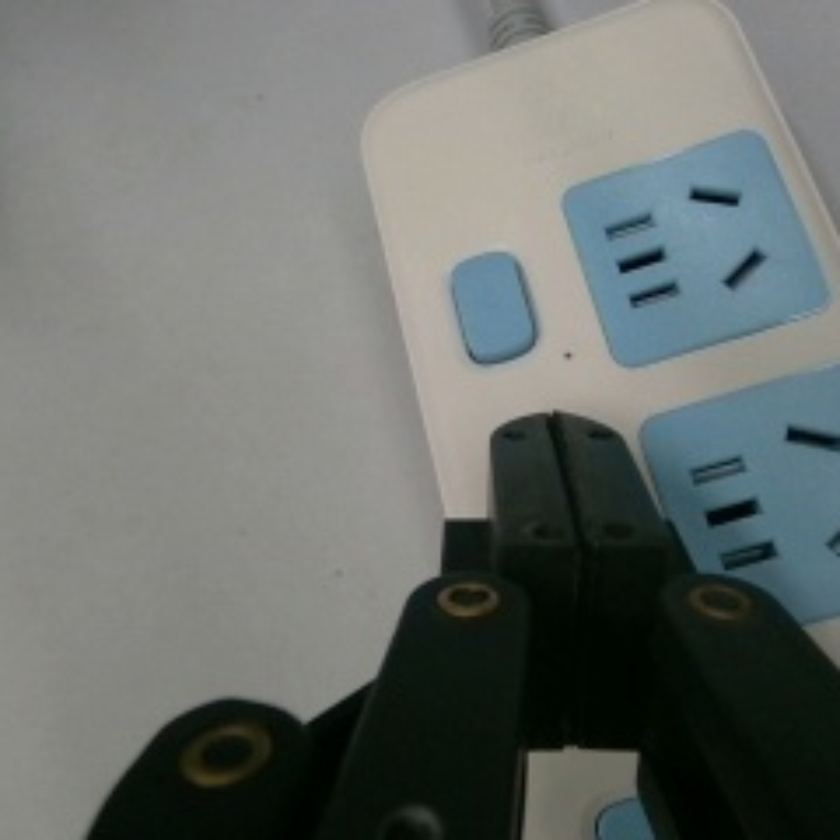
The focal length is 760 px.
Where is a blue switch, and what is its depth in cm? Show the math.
Position in the image: (491, 299)
Opposite edges: (461, 317), (528, 298)
Apparent span = √((528 - 461)² + (317 - 298)²) = 70 px
True span ≈ 1.1 cm
Depth = focal length · true span / apparent span = 760 · 1.1 / 70 = 11.9 cm
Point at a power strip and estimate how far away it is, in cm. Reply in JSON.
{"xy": [628, 292], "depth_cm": 12.0}
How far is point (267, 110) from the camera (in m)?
0.183
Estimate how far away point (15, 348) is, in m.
0.178
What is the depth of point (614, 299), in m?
0.120
